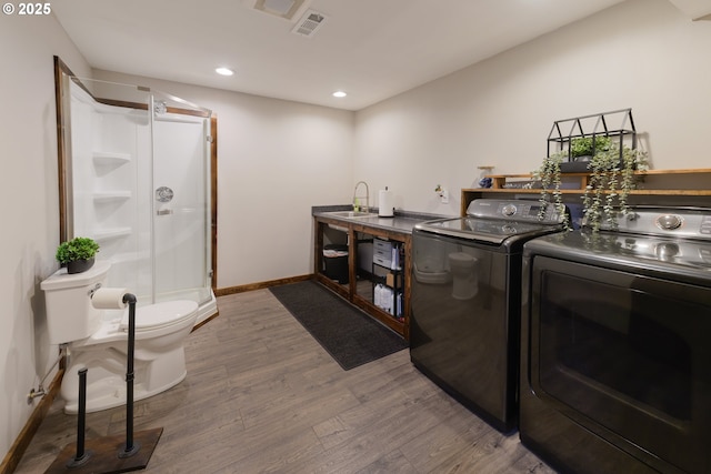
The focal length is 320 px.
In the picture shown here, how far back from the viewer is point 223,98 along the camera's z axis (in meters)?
3.50

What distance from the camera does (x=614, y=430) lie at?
4.15ft

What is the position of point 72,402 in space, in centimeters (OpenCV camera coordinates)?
(-159, 93, 178)

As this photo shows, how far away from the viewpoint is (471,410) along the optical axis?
6.06ft

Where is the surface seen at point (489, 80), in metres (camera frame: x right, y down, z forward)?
(1.11, -1.30, 2.62)

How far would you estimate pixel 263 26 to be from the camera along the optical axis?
84.3 inches

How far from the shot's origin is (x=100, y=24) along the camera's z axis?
85.3 inches

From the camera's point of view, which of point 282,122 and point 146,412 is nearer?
point 146,412

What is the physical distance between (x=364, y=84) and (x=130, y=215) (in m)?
2.66

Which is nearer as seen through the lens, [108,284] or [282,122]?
[108,284]

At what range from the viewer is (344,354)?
2.43 metres

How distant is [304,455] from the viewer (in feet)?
4.98

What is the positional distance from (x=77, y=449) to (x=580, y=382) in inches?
89.8

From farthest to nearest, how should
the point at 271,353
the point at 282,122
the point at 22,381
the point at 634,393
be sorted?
the point at 282,122, the point at 271,353, the point at 22,381, the point at 634,393

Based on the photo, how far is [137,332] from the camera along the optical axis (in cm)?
180

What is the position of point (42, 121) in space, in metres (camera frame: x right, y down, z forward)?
(-1.81, -0.67, 1.83)

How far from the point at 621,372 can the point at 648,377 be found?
0.08 m

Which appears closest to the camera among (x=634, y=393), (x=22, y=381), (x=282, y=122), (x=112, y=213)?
(x=634, y=393)

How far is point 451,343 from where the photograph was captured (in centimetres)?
192

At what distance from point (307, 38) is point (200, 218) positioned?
2082mm

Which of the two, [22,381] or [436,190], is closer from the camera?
[22,381]

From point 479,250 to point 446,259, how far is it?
25cm

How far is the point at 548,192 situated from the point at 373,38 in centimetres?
163
